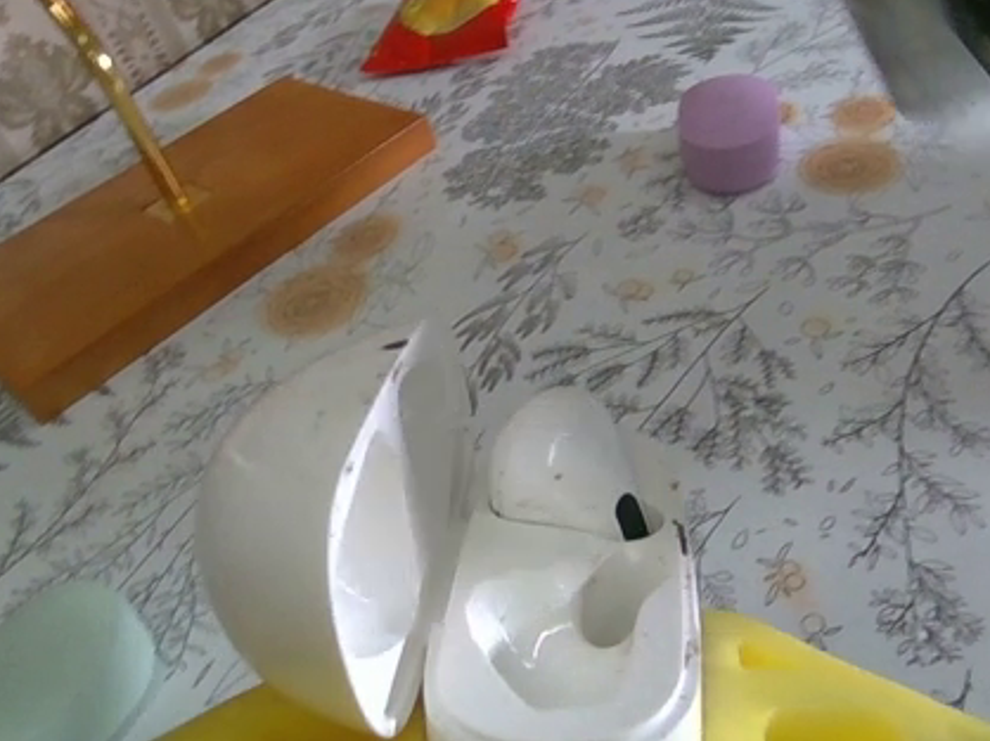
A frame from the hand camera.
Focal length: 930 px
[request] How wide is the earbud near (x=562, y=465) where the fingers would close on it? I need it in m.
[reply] 0.013
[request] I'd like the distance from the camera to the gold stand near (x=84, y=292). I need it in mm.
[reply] 378
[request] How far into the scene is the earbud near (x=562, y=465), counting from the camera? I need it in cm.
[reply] 8.4
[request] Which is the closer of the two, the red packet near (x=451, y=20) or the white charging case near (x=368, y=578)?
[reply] white charging case
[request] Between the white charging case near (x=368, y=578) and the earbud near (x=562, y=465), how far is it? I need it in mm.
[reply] 26
